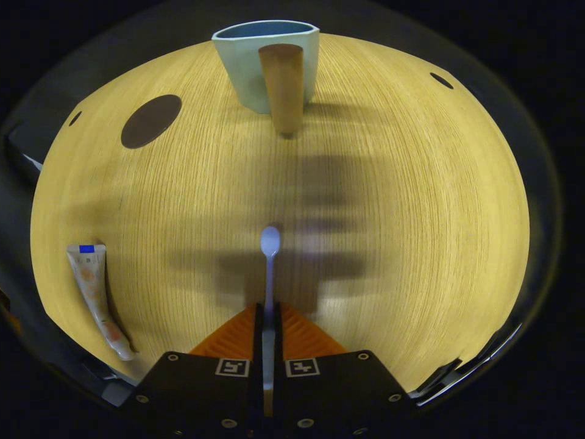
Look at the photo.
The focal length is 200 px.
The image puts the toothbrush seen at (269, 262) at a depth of 13.7 centimetres.
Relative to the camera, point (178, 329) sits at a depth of 12.9 centimetres.
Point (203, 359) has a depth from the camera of 5.7 centimetres.
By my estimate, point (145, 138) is 15.4 centimetres from the camera.
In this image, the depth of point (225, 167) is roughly 14.8 centimetres.
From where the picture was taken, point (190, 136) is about 15.3 centimetres away.
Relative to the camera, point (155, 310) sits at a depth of 13.1 centimetres.
